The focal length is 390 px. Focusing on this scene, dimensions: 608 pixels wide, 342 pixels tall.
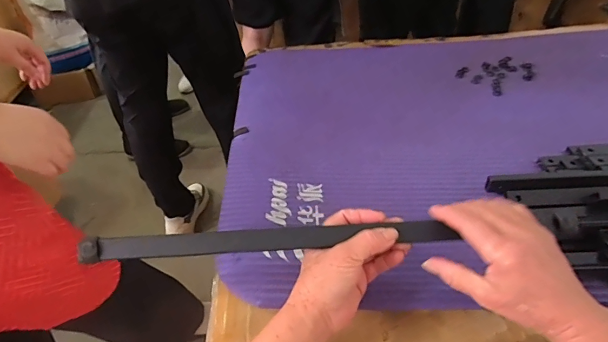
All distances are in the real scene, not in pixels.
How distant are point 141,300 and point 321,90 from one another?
2.044 ft

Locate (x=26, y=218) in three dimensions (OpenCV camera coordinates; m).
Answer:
(-0.361, 0.062, 0.487)

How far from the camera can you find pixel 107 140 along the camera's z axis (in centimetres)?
225.5

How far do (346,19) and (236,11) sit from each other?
1.419 ft

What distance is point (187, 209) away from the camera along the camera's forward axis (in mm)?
1292

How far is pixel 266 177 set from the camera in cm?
52.1

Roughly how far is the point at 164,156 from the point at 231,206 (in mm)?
742

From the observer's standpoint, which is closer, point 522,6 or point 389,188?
point 389,188

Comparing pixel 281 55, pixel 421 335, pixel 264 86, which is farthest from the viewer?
pixel 281 55

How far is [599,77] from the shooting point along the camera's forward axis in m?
0.791

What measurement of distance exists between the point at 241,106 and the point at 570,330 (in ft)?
1.701

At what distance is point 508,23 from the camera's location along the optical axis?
164.8cm

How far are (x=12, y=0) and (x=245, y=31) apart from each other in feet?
4.914

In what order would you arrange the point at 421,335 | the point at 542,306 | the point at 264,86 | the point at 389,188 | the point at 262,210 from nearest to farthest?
the point at 542,306 → the point at 421,335 → the point at 262,210 → the point at 389,188 → the point at 264,86

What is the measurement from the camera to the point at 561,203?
0.470 meters

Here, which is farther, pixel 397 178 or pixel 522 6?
pixel 522 6

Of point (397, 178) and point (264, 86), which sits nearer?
point (397, 178)

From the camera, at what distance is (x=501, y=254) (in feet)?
1.033

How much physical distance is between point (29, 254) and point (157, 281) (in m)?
0.448

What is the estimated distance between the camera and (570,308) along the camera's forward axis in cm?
30.2

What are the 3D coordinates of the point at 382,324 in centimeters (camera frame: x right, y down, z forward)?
(7.4, 14.7, 37.6)

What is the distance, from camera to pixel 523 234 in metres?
0.322

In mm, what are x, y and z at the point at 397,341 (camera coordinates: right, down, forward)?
(84, 156, 362)
